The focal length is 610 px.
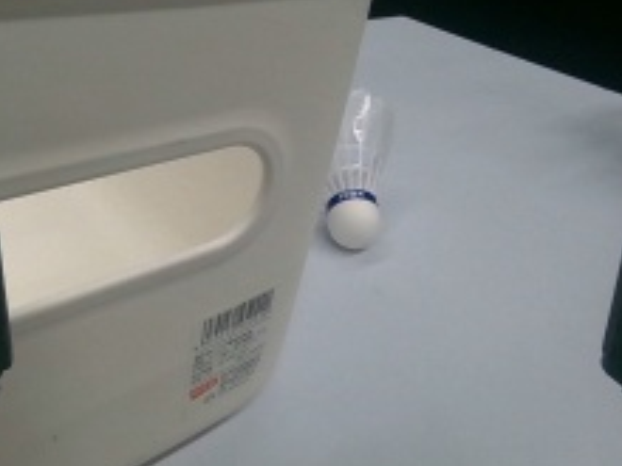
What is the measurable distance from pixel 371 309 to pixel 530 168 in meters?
0.223

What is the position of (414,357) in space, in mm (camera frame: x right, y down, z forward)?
(40, 49, 251)

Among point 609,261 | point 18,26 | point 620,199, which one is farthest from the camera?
point 620,199

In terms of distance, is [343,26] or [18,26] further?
[343,26]

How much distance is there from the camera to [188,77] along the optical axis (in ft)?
0.345

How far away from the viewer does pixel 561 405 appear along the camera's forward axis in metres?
0.246

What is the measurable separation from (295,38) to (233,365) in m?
0.099

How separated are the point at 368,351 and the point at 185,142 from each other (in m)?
0.156

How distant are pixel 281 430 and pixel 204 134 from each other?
0.124 meters

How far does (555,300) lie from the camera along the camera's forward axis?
0.305 m

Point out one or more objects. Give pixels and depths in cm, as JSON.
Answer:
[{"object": "white shuttlecock", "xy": [360, 173], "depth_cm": 30.8}, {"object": "white plastic bin", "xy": [4, 153], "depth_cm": 9.0}]

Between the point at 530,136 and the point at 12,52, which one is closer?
the point at 12,52

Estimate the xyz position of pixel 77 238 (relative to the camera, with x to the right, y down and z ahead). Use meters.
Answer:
(-0.105, 0.003, 0.265)

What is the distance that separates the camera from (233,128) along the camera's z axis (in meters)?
0.121

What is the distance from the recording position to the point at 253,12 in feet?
0.352

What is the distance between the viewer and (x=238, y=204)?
0.715 feet

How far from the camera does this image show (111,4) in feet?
0.289

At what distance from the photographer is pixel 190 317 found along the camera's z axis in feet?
0.485
